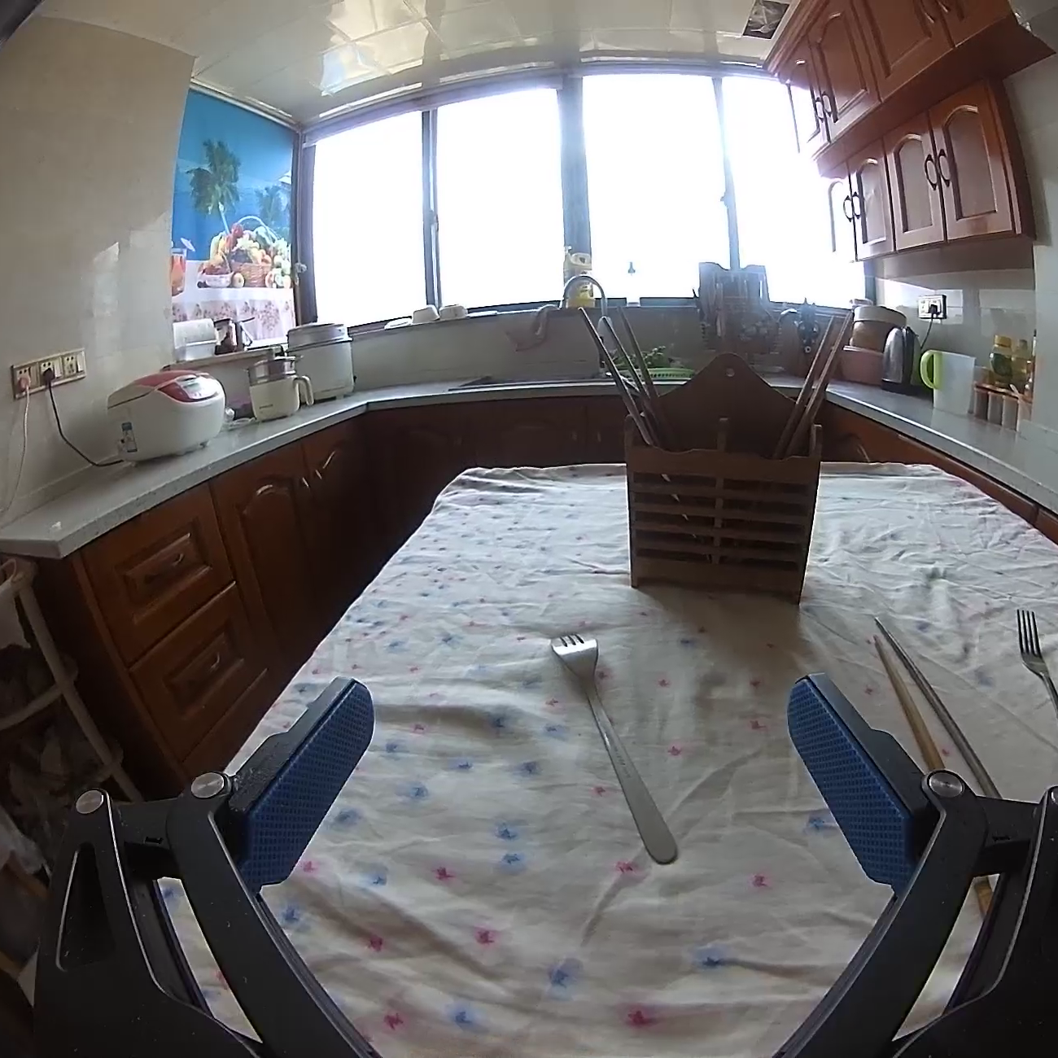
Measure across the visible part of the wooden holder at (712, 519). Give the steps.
True size ≈ 14.2 cm
Edge pixels: (628, 509), (814, 514)
Apparent size = √((814 − 628)² + (514 − 509)²) = 186 px
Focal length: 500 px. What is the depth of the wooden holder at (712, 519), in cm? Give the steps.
Distance = focal length × true size ÷ apparent size = 500 × 14.2 ÷ 186 = 38.2 cm
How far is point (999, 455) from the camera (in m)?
0.60
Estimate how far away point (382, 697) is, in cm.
28.3
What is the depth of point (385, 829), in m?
0.19
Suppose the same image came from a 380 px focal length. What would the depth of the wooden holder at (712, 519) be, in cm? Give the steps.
Distance = focal length × true size ÷ apparent size = 380 × 14.2 ÷ 186 = 29.0 cm
